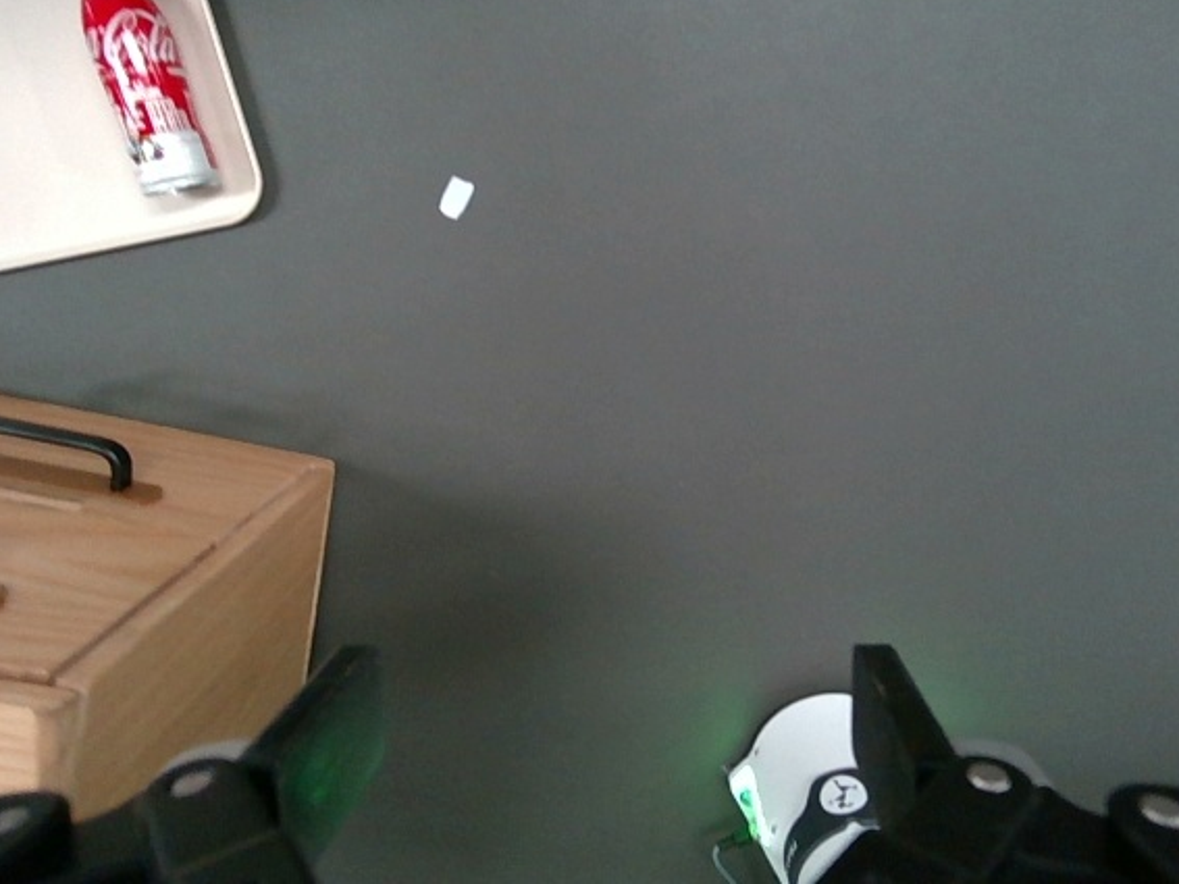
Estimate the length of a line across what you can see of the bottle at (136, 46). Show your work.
True size: about 5.3 cm
Opposite edges: (96, 62), (172, 33)
Size in pixels = sqrt((172 - 96)^2 + (62 - 33)^2) = 81 px
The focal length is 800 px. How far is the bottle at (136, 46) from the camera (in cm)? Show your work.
Distance = focal length * true size / size in pixels = 800 * 5.3 / 81 = 52.3 cm
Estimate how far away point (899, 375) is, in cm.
66.7
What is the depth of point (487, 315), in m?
0.64
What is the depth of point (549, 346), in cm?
64.6
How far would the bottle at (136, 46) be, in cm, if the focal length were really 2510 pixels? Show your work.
Distance = focal length * true size / size in pixels = 2510 * 5.3 / 81 = 164.2 cm
